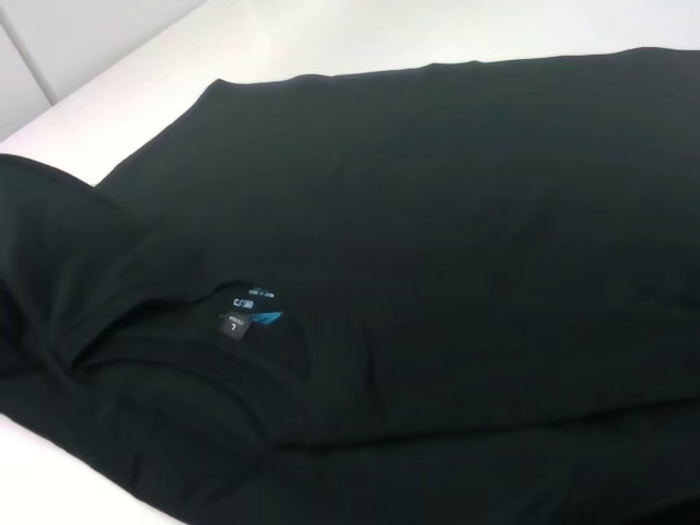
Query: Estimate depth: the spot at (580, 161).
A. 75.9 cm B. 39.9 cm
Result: B. 39.9 cm
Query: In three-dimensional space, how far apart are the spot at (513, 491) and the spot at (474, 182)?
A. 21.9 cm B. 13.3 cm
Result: A. 21.9 cm
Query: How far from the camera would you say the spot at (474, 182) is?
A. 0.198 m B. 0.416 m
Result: B. 0.416 m
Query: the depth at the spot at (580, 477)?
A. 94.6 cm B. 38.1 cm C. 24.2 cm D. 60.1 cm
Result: C. 24.2 cm
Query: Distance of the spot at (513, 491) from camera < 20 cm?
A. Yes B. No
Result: B. No
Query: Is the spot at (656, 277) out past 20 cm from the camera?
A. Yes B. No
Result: A. Yes
